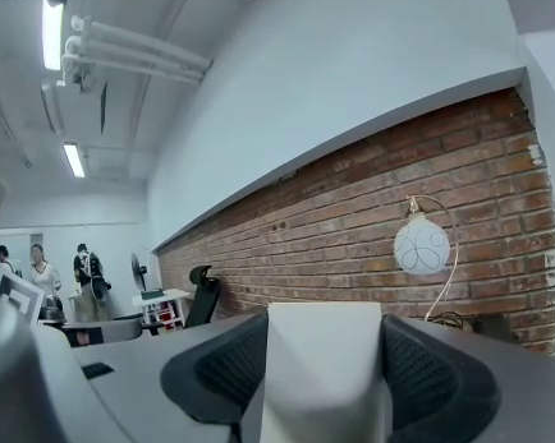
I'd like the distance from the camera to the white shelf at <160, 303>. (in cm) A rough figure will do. Depth: 205 cm.
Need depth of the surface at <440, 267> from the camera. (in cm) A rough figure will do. That's 31 cm.
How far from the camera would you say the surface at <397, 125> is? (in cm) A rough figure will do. 54 cm, roughly.
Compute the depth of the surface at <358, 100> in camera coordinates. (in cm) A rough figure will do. Around 52 cm.
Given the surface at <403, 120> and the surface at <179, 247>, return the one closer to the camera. The surface at <403, 120> is closer.
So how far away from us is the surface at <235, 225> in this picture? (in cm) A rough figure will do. Its depth is about 137 cm.
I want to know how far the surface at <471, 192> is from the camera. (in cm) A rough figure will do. Roughly 38 cm.
